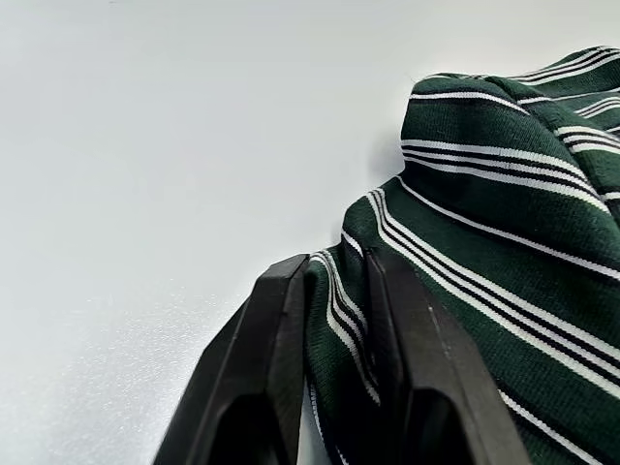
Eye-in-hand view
Guess how far the point at [279, 161] is from the lens. Measure in centimetres. Use a full sentence.
=> The z-distance from the camera to the point at [279, 161] is 13.6 cm.
If I'm looking through this camera, how far away is the point at [64, 334], in centimetres? Use a full sentence.
=> The distance from the camera to the point at [64, 334] comes out to 9.6 cm.
Between the point at [579, 159] and the point at [572, 413], which is further from where the shot was taken? Use a full sentence.
=> Of the point at [572, 413] and the point at [579, 159], the more distant from the viewpoint is the point at [579, 159].
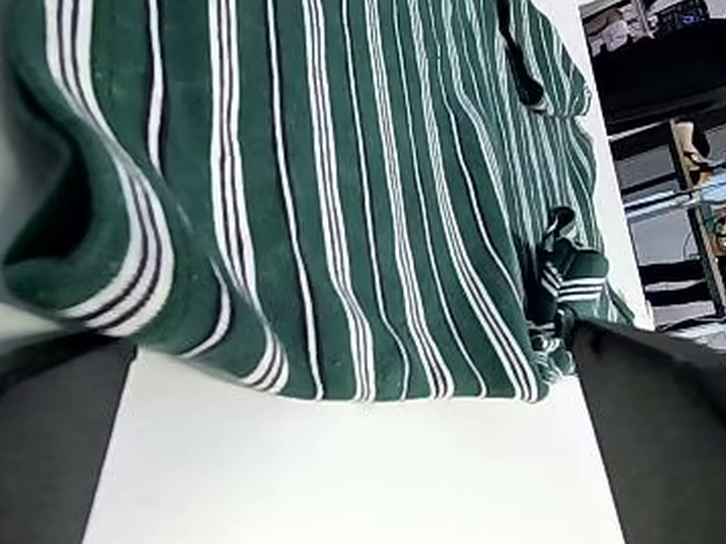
Guess how far the point at [193, 195] is from the lens. Measure in centimetres. Use a full sentence.
=> The z-distance from the camera to the point at [193, 195] is 11.8 cm.
If I'm looking through this camera, how far away is the point at [138, 191], in centimetres? Use a full sentence.
=> The distance from the camera to the point at [138, 191] comes out to 9.8 cm.
Between the point at [232, 238] and the point at [9, 238], which is further from where the shot was taken? Use a full sentence.
=> Of the point at [9, 238] and the point at [232, 238], the more distant from the viewpoint is the point at [232, 238].
